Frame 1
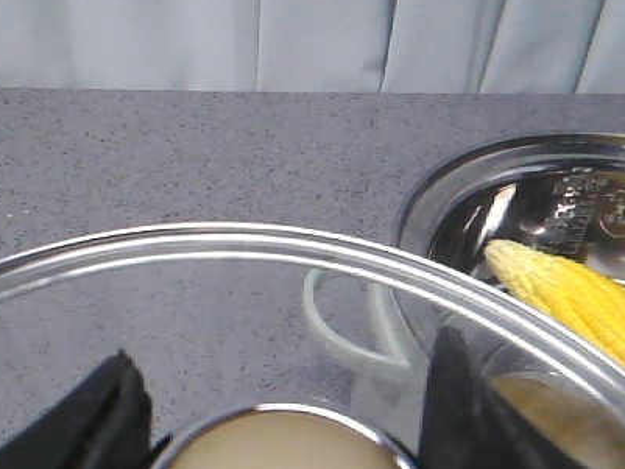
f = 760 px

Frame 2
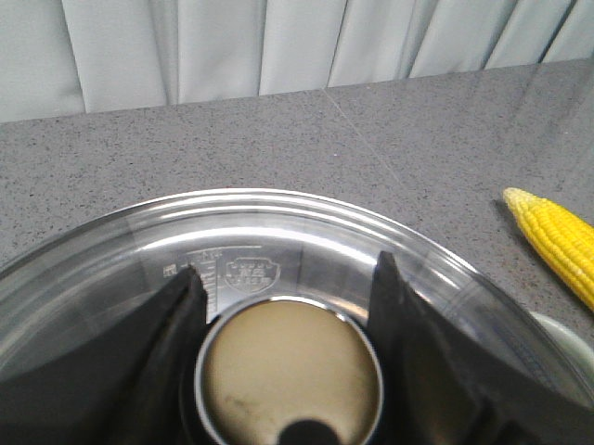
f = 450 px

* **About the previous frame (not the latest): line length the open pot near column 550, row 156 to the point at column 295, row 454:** 33.4 centimetres
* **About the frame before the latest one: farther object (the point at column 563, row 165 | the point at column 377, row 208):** the point at column 377, row 208
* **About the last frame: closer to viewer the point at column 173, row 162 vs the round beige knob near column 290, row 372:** the round beige knob near column 290, row 372
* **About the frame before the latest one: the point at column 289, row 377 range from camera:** 44.0 centimetres
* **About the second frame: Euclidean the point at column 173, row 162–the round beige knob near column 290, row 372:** 37.1 centimetres
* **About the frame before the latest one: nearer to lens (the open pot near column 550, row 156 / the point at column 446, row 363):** the point at column 446, row 363
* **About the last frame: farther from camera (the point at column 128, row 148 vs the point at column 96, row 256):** the point at column 128, row 148
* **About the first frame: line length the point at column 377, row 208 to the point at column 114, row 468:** 48.6 centimetres
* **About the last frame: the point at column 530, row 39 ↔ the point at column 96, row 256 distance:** 69.4 centimetres
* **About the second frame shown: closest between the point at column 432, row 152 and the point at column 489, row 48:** the point at column 432, row 152
